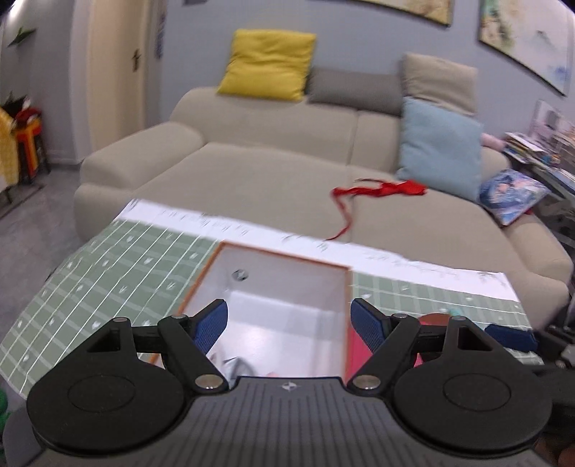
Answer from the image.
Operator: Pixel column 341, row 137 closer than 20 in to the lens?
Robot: No
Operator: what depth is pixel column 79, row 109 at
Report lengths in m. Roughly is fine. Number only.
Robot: 1.54
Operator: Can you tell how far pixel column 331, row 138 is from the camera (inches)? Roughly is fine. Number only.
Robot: 46
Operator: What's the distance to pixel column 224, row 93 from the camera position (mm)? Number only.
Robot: 1189
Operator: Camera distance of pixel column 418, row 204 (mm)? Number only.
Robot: 864
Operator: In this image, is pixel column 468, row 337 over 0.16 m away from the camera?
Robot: No
